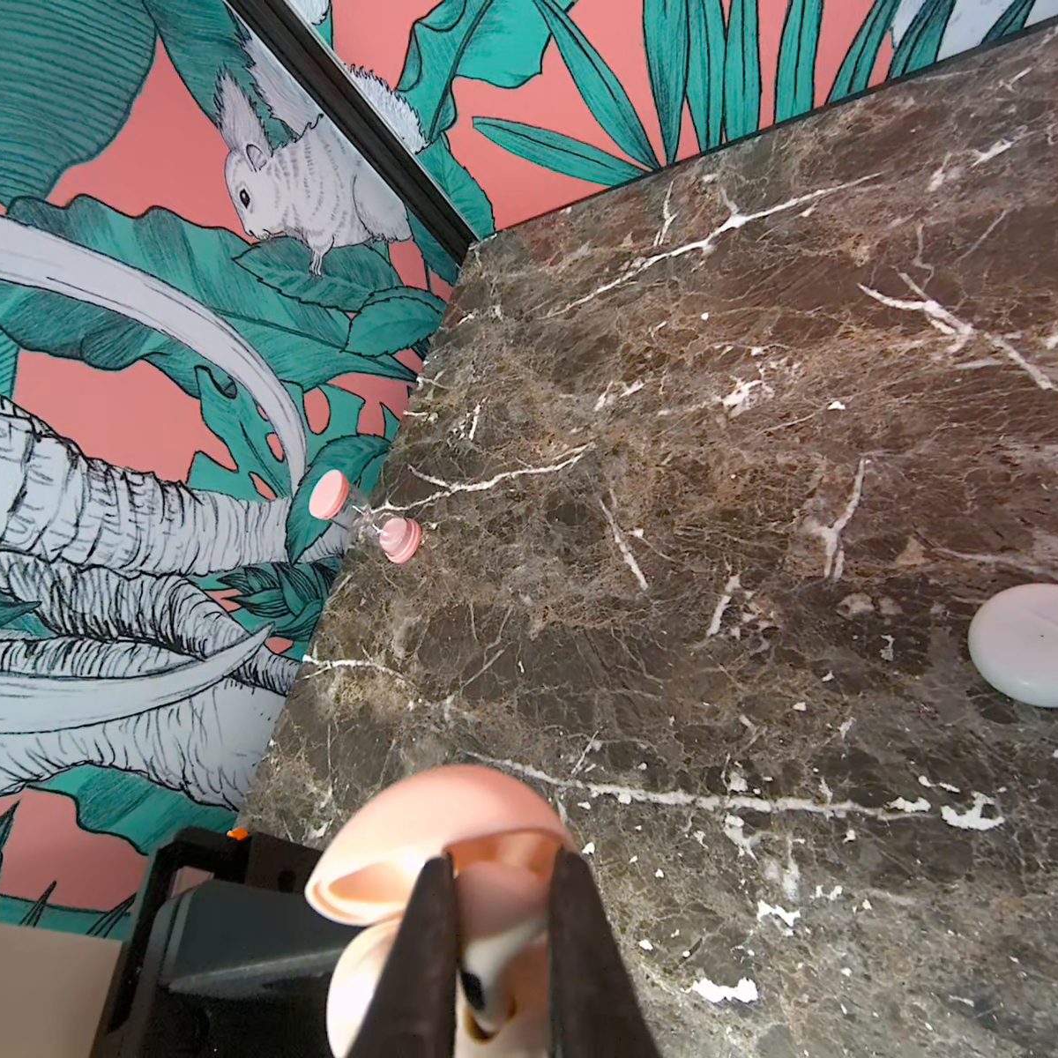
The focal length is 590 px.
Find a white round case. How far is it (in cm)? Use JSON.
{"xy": [1046, 646], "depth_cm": 24.8}
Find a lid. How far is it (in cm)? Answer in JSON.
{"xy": [443, 821], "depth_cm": 9.8}
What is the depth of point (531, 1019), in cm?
8.6
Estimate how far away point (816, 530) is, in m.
0.345
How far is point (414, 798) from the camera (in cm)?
10.4
